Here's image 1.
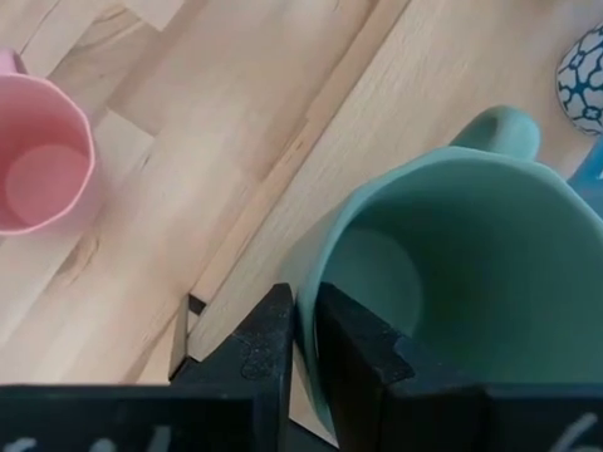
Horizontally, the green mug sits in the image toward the right.
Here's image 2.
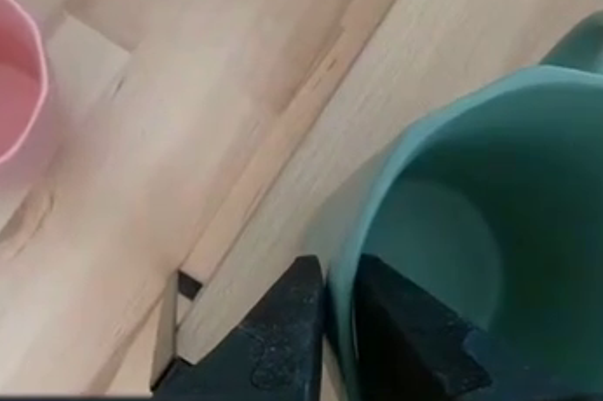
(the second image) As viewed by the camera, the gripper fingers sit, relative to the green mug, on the left.
